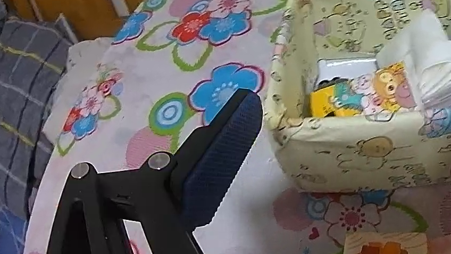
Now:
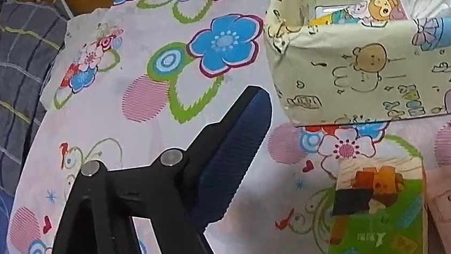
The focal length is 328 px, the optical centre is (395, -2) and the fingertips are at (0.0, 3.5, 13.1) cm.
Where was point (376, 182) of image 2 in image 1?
out of view
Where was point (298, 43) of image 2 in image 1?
[299, 137]
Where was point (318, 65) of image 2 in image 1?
[321, 152]
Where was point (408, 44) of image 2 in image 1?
[415, 135]
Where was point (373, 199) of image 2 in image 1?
out of view
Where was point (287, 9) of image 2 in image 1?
[288, 85]
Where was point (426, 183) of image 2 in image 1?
out of view
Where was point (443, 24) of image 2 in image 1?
out of view
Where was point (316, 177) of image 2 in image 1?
[322, 244]
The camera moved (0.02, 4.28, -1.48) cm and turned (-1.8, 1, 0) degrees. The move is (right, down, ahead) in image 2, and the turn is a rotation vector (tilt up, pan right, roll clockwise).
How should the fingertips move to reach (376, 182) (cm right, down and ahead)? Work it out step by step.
In image 1: out of view, so can't triangulate
Depth by eye ≈ 17.2 cm
Right of the camera ≈ -1.2 cm
Down from the camera ≈ 10.9 cm
From the fingertips = (right, down, depth) - fingertips = (-1.2, 10.9, 17.2) - (0.0, 3.5, 13.1) = (-1.2, 7.4, 4.1) cm
Between the fingers? no
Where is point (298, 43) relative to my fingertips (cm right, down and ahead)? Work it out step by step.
In image 1: (299, 137)
Lens distortion: too large to triangulate
Depth by eye ≈ 17.0 cm
Right of the camera ≈ -5.3 cm
Down from the camera ≈ 2.4 cm
From the fingertips = (right, down, depth) - fingertips = (-5.3, 2.4, 17.0) - (0.0, 3.5, 13.1) = (-5.3, -1.1, 3.9) cm
Between the fingers? no
